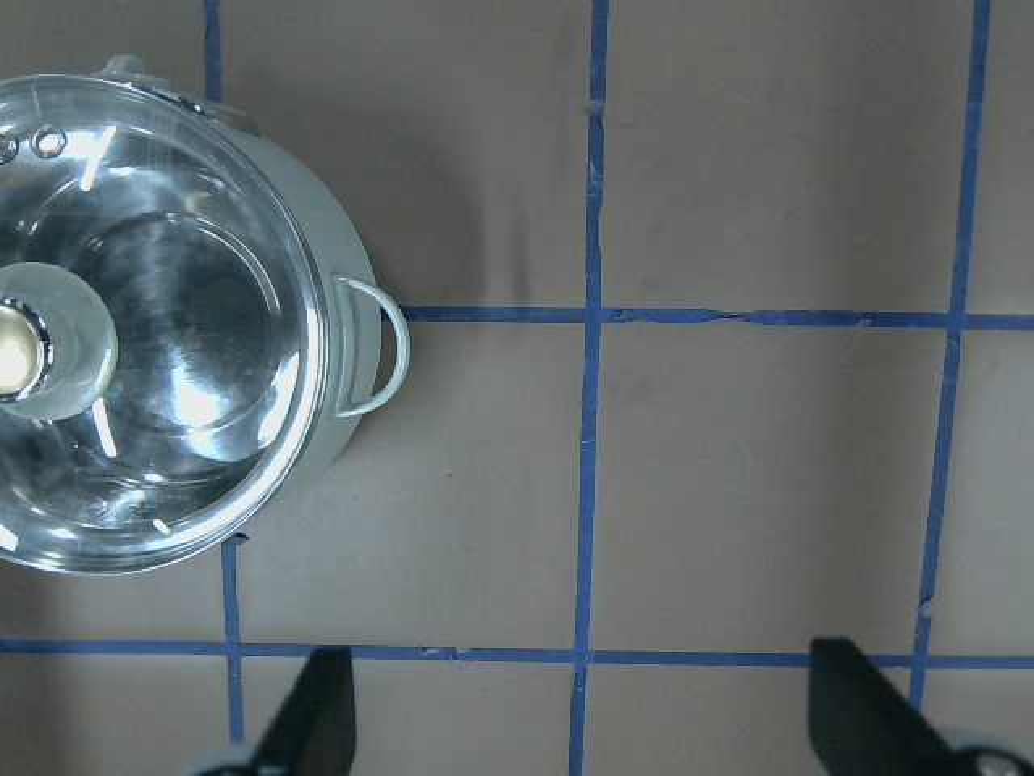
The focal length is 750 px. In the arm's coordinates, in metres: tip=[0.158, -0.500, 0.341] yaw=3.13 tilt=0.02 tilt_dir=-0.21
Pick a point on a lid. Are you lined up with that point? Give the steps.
Lid: at (126, 193)
Where the gripper would land: (551, 430)
Gap right in the image ~ -0.236 m
Gap up in the image ~ 0.146 m
Image right, in the arm's axes = (cos(yaw), sin(yaw)) = (cos(3.13), sin(3.13)) = (-1.000, 0.012)
Image up, in the arm's axes = (-sin(yaw), cos(yaw)) = (-0.012, -1.000)
Move = gap right * image right + gap up * image up = -0.236 * (-1.000, 0.012) + 0.146 * (-0.012, -1.000) = (0.234, -0.149) m
Goal = tip + move = (0.158, -0.500) + (0.234, -0.149) = (0.392, -0.649) m
Distance to move = sqrt(0.234**2 + (-0.149)**2) = 0.277 m
Lined up (within 0.02 m)? 0.277 >= 0.02, so no
